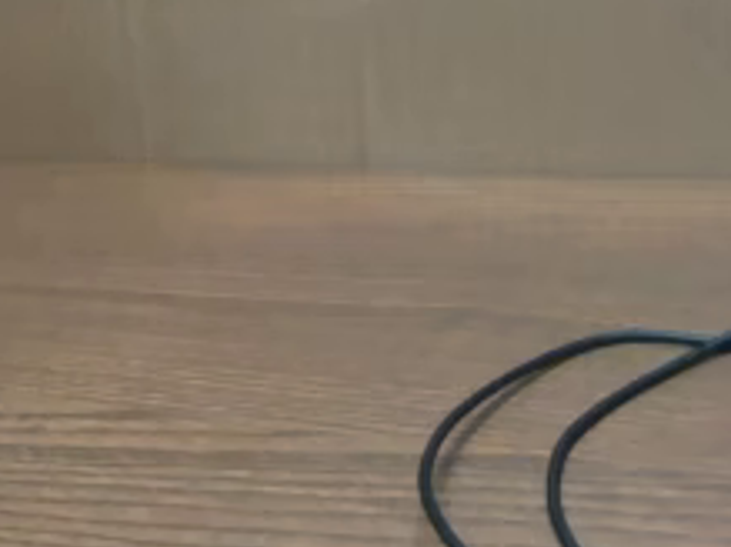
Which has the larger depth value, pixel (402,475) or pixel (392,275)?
Pixel (392,275)
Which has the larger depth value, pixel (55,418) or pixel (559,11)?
Pixel (559,11)
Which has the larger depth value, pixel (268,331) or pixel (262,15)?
Pixel (262,15)
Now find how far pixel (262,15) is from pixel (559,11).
171 millimetres
